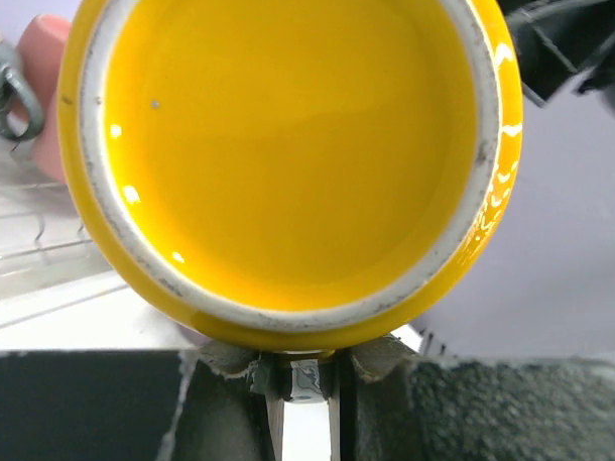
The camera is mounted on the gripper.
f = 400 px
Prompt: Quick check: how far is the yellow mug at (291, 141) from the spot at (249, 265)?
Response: 2.4cm.

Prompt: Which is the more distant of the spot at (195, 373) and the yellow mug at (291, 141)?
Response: The yellow mug at (291, 141).

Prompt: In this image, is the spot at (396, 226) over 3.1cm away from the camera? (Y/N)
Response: Y.

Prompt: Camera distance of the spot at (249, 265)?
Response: 7.4cm.

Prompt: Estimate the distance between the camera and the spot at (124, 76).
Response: 6.8cm.

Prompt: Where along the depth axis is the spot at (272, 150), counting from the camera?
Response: 7.1cm.

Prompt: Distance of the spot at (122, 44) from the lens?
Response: 6.6cm.

